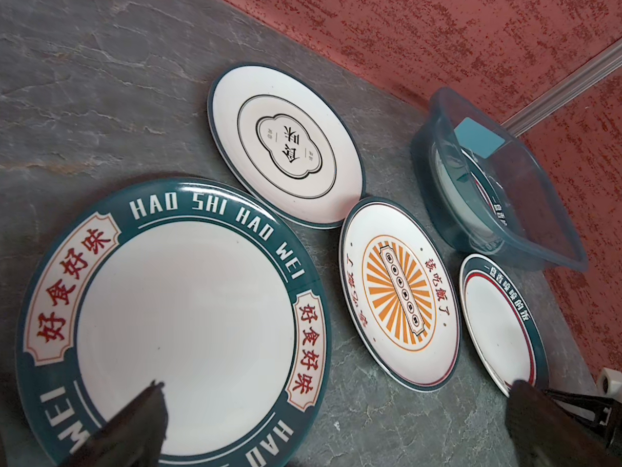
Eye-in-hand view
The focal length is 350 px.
Q: how far are the fingertips from the lettered green-rimmed plate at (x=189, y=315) (millimetres)? Tell me briefly.
Answer: Close to 155 mm.
